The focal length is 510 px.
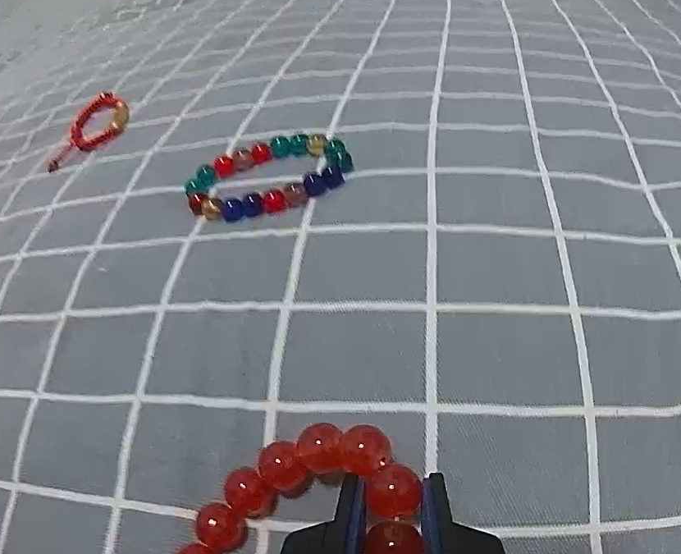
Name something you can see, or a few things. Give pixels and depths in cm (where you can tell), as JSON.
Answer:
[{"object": "red cord bracelet", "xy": [98, 124]}, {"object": "red bead bracelet", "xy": [295, 469]}, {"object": "multicoloured bead bracelet", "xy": [267, 177]}, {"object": "grey checked bedspread", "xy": [550, 243], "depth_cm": 18.2}]

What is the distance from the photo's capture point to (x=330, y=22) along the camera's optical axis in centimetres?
38.0

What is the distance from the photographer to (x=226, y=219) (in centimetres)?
21.4

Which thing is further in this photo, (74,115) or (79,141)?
(74,115)

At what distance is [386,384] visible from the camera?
0.15 metres

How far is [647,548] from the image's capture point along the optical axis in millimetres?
107

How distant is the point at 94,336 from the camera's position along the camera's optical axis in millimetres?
183

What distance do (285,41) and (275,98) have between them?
0.343 ft

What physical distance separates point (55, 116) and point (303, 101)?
0.726 feet

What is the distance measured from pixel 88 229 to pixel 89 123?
0.14 meters

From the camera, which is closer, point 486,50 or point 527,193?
point 527,193

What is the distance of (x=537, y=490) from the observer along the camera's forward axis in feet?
0.41

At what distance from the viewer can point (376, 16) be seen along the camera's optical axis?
0.38 m

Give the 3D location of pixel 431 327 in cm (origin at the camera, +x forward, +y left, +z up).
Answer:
(16.4, -3.0, -1.6)

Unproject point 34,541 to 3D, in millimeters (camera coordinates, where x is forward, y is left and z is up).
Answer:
(131, 108, -82)

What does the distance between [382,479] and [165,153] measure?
0.22 m

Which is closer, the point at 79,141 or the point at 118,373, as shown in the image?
the point at 118,373

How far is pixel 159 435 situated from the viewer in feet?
0.50
